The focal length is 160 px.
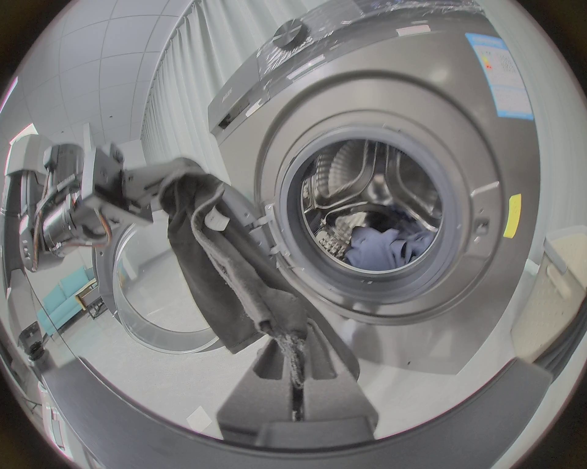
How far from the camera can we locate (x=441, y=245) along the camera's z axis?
7.42 inches

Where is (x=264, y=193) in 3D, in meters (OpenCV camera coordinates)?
(-0.069, -0.093, 0.357)

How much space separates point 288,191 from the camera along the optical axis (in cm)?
30.8

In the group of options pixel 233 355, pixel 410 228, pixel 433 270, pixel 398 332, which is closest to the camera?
pixel 433 270

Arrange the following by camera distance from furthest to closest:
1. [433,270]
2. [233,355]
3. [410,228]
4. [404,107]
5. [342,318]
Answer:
[233,355], [410,228], [342,318], [433,270], [404,107]

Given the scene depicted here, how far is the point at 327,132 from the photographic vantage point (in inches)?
8.38

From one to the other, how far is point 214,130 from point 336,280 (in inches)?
18.75

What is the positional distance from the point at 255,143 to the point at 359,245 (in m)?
0.36

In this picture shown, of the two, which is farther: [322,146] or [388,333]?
[388,333]

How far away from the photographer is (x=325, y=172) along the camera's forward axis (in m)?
0.56

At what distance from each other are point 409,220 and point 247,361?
794mm

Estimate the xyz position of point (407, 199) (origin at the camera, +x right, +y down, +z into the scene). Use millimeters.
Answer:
(345, -105, 421)

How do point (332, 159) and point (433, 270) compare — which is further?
point (332, 159)

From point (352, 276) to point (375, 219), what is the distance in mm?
250

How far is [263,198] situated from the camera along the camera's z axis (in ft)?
1.20

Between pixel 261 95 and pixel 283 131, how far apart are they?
0.08 m

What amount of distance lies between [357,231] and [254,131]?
0.40 m

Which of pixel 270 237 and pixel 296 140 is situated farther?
pixel 270 237

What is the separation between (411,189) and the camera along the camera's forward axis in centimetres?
40.1

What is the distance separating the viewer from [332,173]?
543 millimetres

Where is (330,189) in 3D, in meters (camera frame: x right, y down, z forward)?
(0.134, -0.168, 0.576)

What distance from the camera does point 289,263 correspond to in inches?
16.48

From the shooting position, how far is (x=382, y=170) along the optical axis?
1.383 feet
